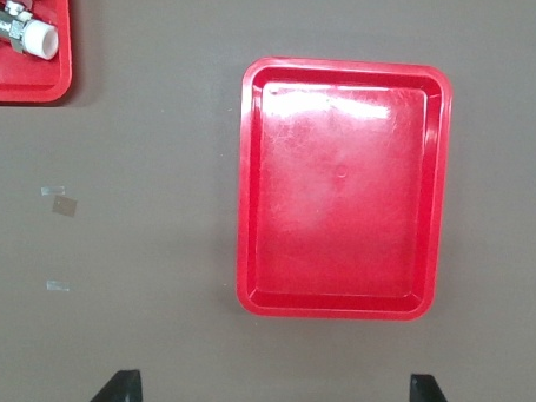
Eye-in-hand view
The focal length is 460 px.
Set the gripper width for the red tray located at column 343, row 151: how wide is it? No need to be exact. Just about 26 centimetres.
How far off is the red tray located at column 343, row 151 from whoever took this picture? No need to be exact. Estimated at 61 centimetres.
